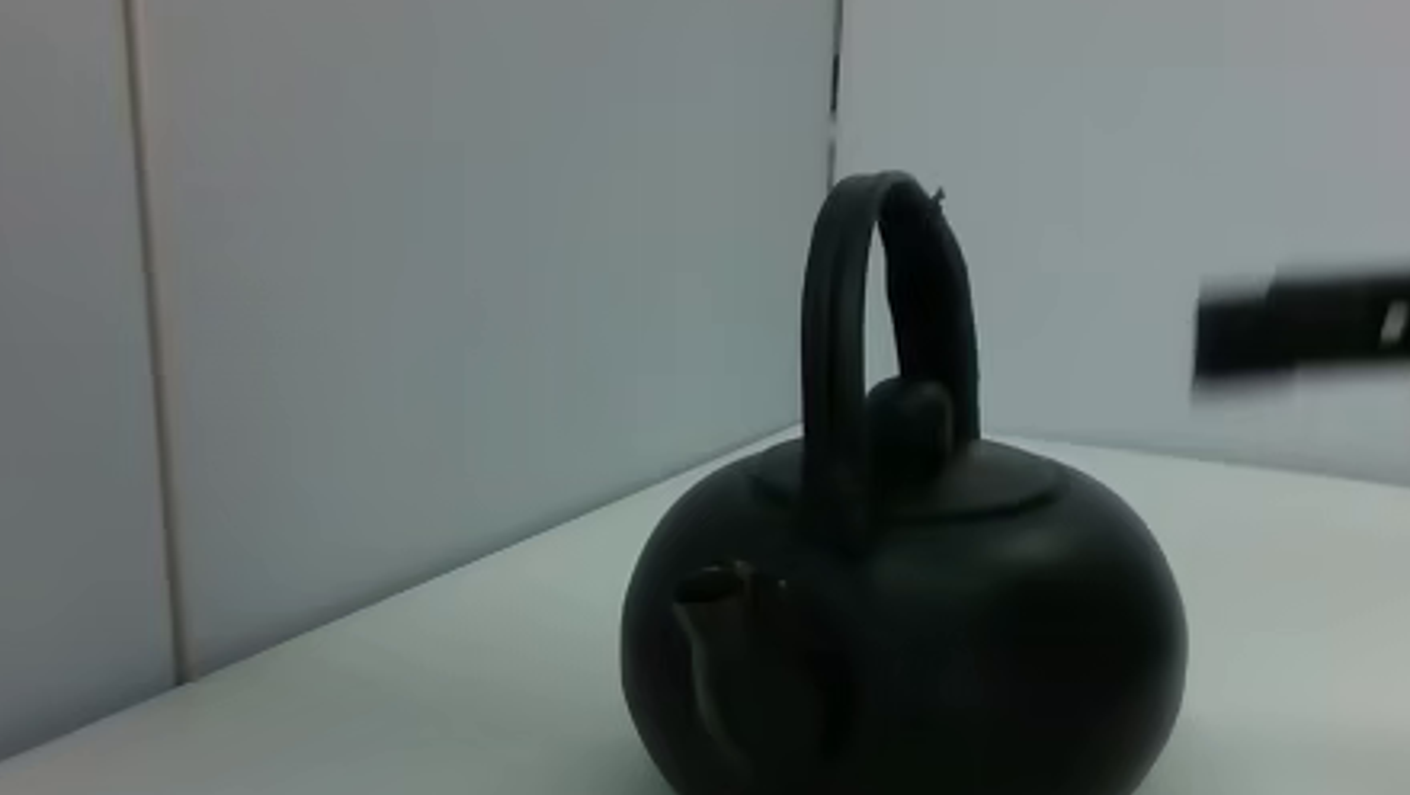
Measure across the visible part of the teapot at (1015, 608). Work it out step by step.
Actual size ~ 11.5 cm
Edges: (732, 461), (1182, 695)
Size in pixels = sqrt((1182 - 732)**2 + (695 - 461)**2) = 507 px
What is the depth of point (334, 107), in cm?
58.7
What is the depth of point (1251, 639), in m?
0.61
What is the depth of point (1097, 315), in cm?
81.6
